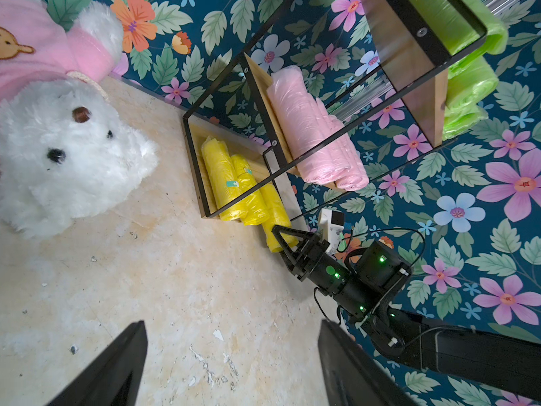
Shifting the gripper to the camera's left: is that moving closer to the outermost pink roll @ x=301, y=120?
No.

Which has less clearance from the photo's top edge, the outermost pink roll @ x=301, y=120 or the yellow roll @ x=226, y=190?
The outermost pink roll.

